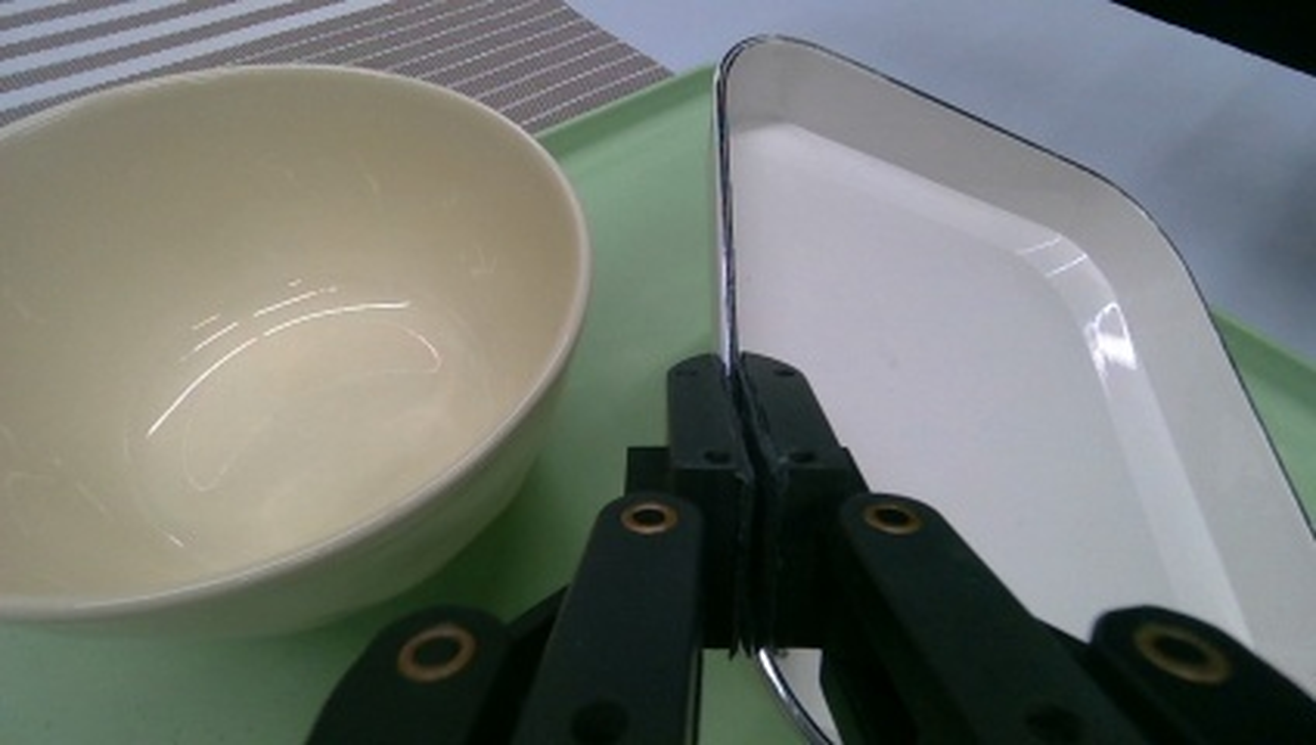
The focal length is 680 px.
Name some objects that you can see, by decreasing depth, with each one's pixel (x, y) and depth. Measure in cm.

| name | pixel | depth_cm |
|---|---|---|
| striped placemat | [541, 63] | 28.6 |
| green tray | [637, 169] | 24.4 |
| cream bowl | [277, 343] | 18.3 |

